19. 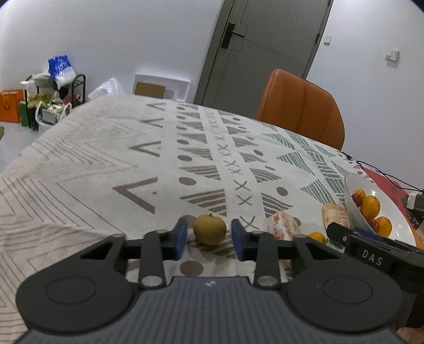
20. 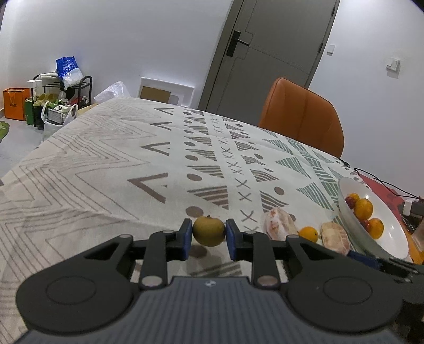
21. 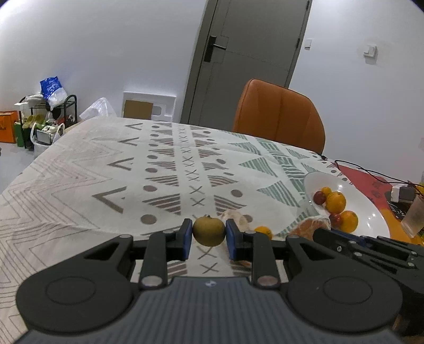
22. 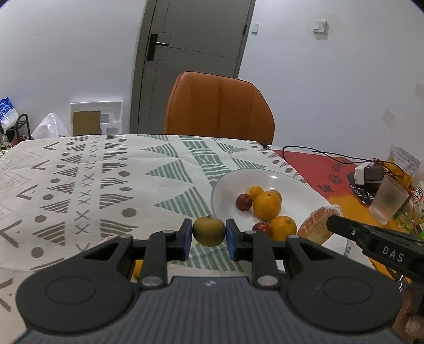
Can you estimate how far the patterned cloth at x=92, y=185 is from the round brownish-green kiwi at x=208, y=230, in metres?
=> 0.221 m
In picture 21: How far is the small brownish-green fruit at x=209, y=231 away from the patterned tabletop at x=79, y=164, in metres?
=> 0.251 m
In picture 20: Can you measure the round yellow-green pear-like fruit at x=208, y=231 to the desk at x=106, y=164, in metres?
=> 0.153 m
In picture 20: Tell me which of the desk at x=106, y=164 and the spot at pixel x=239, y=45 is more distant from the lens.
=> the spot at pixel x=239, y=45
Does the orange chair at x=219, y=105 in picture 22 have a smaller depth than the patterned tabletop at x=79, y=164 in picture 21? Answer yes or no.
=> no
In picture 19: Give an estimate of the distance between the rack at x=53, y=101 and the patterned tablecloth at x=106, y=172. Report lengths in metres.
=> 1.615 m
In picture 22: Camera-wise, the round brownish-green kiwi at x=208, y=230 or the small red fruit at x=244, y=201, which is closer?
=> the round brownish-green kiwi
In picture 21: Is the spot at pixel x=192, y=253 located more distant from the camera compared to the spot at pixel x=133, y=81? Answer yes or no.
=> no
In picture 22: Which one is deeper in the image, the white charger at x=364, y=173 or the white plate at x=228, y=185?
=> the white charger
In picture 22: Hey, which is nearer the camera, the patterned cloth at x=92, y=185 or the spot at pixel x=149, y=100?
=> the patterned cloth at x=92, y=185
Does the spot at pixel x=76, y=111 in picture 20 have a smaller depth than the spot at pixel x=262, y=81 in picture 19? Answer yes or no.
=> yes
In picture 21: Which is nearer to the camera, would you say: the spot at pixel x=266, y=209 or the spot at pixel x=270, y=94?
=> the spot at pixel x=266, y=209
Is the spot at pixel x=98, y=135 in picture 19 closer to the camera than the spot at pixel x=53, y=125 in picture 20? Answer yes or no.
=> yes
